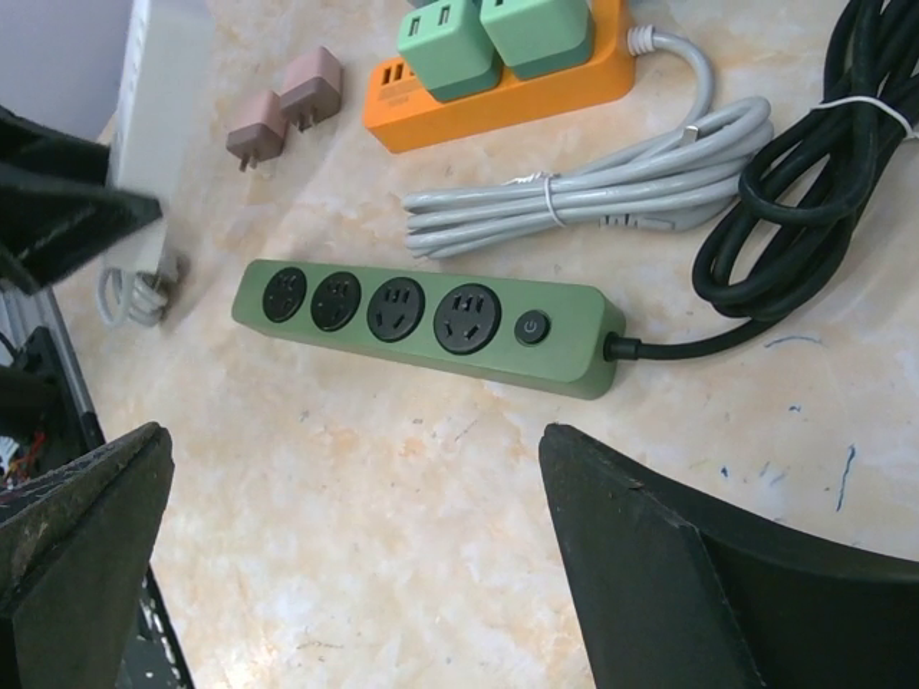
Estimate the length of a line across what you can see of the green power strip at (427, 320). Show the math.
Physical size ≈ 4.7 cm
Endpoints: (419, 365), (436, 275)
Size in the image = √((436 - 419)² + (365 - 275)²) = 92 px
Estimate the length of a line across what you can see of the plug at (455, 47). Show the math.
Physical size ≈ 4.1 cm
Endpoints: (411, 67), (485, 35)
Size in the image = √((485 - 411)² + (67 - 35)²) = 81 px
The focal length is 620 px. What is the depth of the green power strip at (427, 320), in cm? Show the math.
Distance from the camera = focal length × physical size / size in the image = 620 × 4.7 / 92 = 31.7 cm
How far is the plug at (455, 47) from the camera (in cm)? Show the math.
Distance from the camera = focal length × physical size / size in the image = 620 × 4.1 / 81 = 31.4 cm
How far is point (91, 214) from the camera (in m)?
0.335
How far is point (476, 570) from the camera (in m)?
0.295
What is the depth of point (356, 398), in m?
0.368
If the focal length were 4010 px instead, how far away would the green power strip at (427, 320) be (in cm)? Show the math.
Distance from the camera = focal length × physical size / size in the image = 4010 × 4.7 / 92 = 204.9 cm
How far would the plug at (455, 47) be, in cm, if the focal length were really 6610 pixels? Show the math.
Distance from the camera = focal length × physical size / size in the image = 6610 × 4.1 / 81 = 334.6 cm
